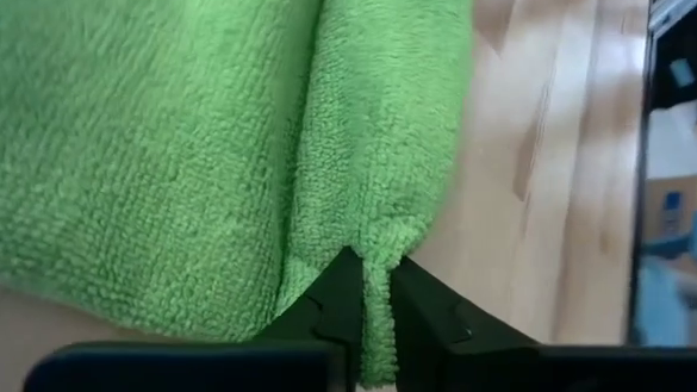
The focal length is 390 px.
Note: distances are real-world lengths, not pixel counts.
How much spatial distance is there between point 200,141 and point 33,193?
38mm

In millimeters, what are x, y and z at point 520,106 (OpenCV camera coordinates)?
(90, -47, 203)

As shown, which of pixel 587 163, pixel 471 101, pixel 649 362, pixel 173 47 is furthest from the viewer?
pixel 587 163

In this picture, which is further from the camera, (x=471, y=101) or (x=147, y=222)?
(x=471, y=101)

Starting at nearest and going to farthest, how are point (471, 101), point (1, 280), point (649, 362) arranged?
point (649, 362) < point (1, 280) < point (471, 101)

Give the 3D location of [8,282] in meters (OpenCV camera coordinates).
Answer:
(-0.070, 0.018, 0.078)

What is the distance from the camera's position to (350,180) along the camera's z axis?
0.103 metres

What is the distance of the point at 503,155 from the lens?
189mm

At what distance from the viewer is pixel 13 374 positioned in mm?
76

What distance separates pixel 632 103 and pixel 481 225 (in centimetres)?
23.9

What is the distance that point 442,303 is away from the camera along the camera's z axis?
0.237 feet

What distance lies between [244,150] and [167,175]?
0.068 ft

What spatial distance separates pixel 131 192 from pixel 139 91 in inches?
1.02

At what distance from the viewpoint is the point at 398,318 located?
0.265ft

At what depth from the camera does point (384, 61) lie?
108 mm

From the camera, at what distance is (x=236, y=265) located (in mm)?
101

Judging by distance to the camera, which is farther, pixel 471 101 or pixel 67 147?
pixel 471 101

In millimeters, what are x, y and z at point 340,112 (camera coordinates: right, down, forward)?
(-2, -24, 109)

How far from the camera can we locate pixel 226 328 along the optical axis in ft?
0.323

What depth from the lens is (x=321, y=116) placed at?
0.112 meters

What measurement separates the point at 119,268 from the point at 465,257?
0.127 metres

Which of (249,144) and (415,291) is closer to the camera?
(415,291)
